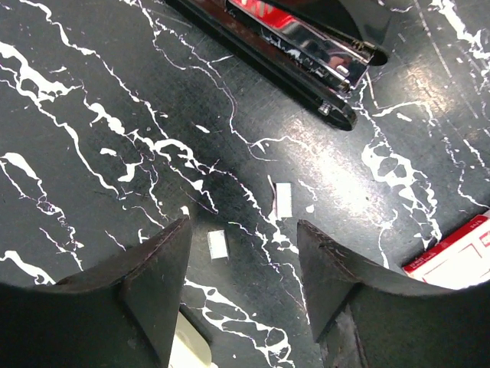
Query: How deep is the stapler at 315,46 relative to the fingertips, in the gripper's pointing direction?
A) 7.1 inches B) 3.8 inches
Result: B
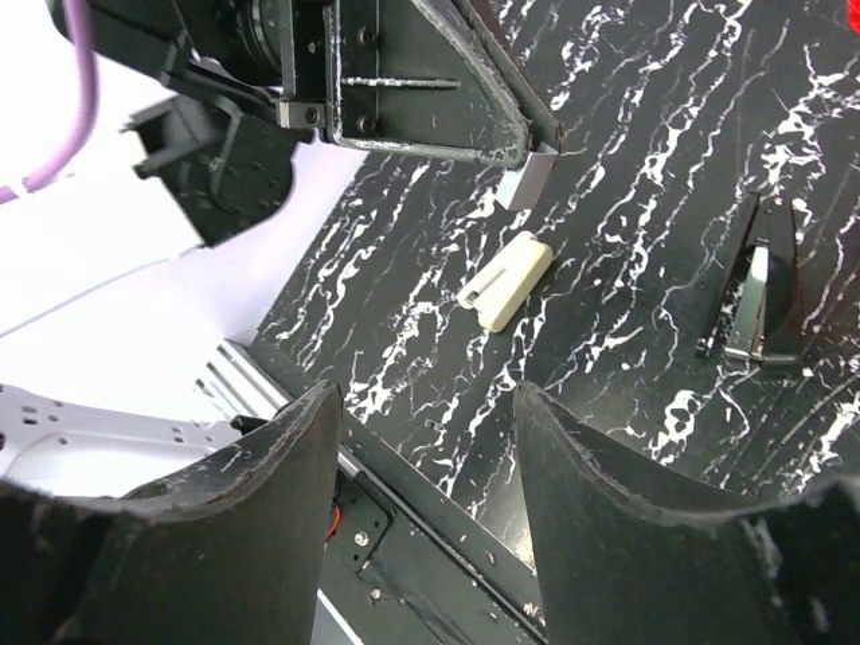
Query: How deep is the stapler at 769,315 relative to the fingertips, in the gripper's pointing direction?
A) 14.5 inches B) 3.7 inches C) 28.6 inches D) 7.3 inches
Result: D
